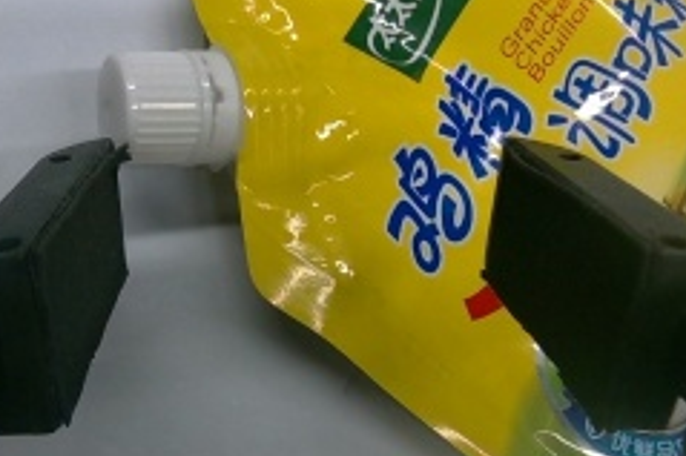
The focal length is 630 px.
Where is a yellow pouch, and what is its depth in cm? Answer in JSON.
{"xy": [446, 12], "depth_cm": 13.9}
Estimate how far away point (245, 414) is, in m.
0.118
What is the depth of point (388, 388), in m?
0.118
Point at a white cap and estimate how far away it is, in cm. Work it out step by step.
Position in the image: (167, 90)
Opposite edges: (101, 108), (242, 108)
Size in the image = 242 − 101 = 141 px
Actual size ≈ 2.5 cm
Depth = focal length × actual size ÷ size in the image = 630 × 2.5 ÷ 141 = 11.2 cm
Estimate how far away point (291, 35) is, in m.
0.129
